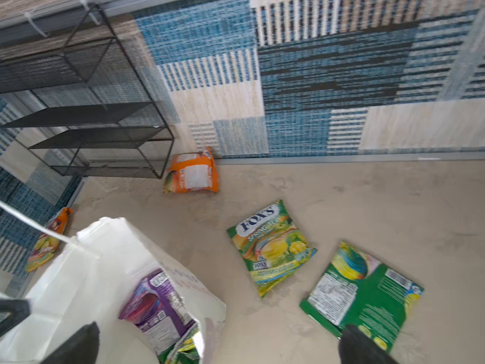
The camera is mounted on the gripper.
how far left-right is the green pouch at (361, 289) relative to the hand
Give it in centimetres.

Right by 24.2 centimetres.

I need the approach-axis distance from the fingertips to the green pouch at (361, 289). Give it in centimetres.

Approximately 24.1 centimetres.

